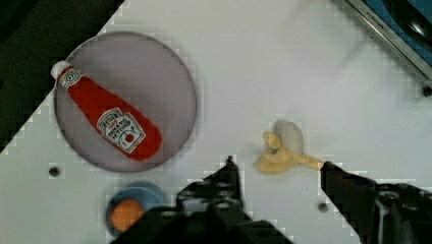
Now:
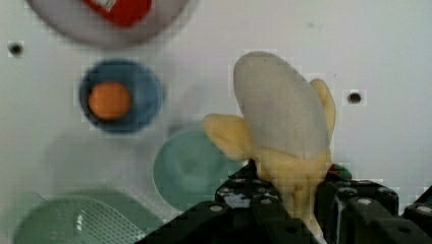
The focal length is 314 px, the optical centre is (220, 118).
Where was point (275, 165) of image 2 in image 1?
out of view
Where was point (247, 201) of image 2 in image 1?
on the gripper
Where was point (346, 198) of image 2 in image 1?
on the gripper
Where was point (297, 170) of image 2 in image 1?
out of view
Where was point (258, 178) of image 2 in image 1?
on the gripper
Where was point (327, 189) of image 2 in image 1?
on the gripper
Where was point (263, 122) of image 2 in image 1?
out of view
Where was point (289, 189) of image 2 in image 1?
out of view
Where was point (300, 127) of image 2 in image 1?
out of view
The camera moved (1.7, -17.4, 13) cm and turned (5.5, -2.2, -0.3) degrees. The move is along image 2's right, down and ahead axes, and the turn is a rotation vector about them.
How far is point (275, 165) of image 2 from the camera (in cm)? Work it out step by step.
Match in image 1: out of view, so can't triangulate
Depth by eye ≈ 14.5 cm
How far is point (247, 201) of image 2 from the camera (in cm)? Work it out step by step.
Match in image 1: it moves with the camera, so can't triangulate
Depth by eye ≈ 11.5 cm
